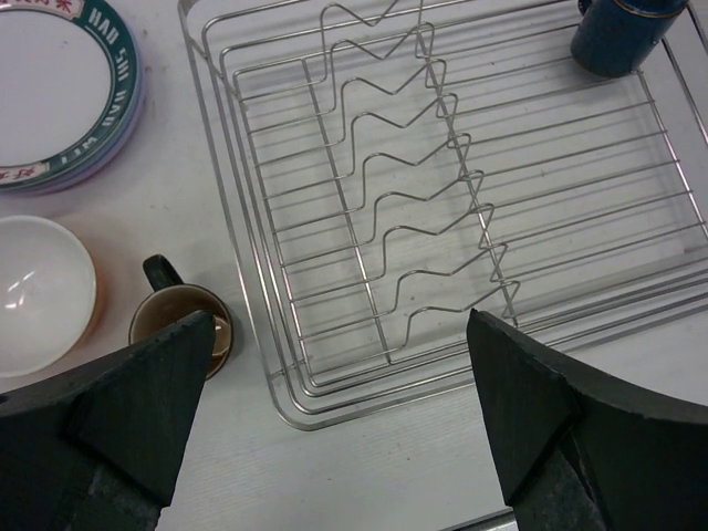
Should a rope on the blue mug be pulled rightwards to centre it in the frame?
no
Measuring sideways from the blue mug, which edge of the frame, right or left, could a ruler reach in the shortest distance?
right
